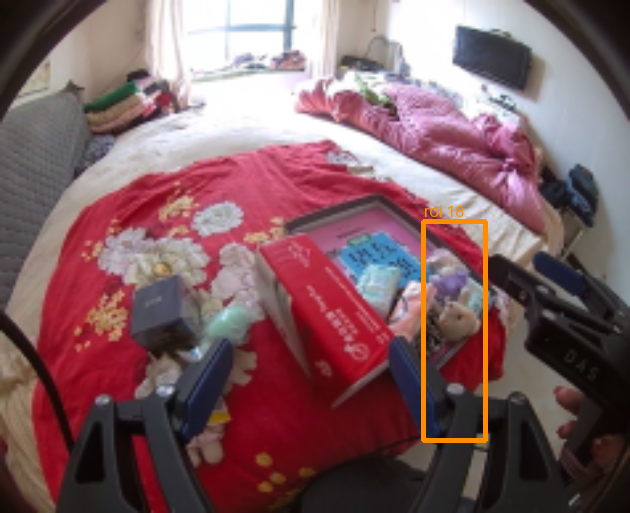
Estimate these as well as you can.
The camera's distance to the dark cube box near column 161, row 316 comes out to 0.228 m.
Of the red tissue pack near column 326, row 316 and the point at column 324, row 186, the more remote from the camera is the point at column 324, row 186.
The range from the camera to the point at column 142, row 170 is 0.599 m.
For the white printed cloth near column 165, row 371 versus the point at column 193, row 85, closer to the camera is the white printed cloth near column 165, row 371.
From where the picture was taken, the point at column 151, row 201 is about 0.452 m away.
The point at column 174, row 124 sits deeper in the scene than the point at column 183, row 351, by 0.743 m.
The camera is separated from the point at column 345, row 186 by 0.506 m.
